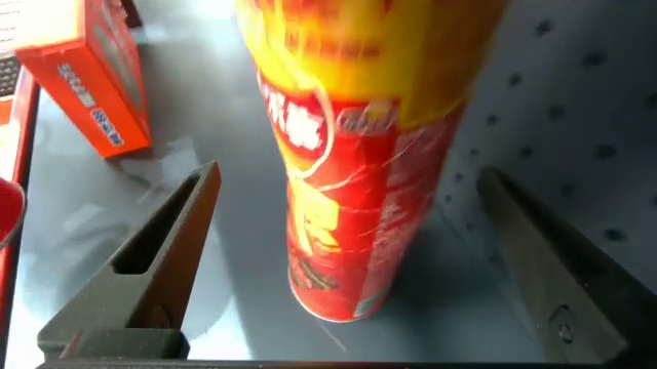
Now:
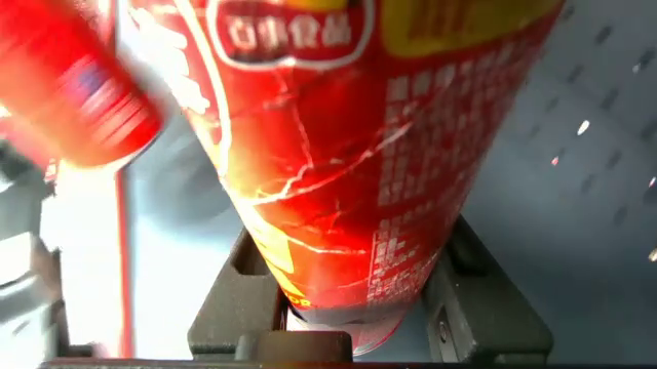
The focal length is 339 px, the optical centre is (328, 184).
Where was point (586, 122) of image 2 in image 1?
hidden
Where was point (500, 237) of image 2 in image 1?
[414, 315]
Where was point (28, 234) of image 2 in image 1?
out of view
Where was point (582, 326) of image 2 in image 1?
out of view
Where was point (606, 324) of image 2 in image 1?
out of view
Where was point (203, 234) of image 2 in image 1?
hidden
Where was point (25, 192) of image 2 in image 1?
out of view
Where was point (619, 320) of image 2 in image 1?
out of view
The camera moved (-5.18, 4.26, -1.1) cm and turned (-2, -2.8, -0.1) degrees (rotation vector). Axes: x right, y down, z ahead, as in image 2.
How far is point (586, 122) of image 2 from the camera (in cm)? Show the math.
Same point in image 1: hidden, so can't triangulate
Depth by eye ~ 20.7 cm
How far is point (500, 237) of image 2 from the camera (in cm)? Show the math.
Same point in image 1: (414, 315)
Lens distortion: small
With the camera's turn undone = (414, 315) rotated by (2, 2.8, 0.1) degrees = (430, 303)
Disparity in x = 430 - 500 = -70 px
Pixels from centre = 430 - 328 = 102 px
Depth = (focal length * move right - pixels from centre * move ahead) / disparity = (339 * (-5.18) - 102 * (-1.1)) / (-70) = (-1756.02 - (-112.2)) / (-70) = -1643.82 / (-70) = 23.5 cm
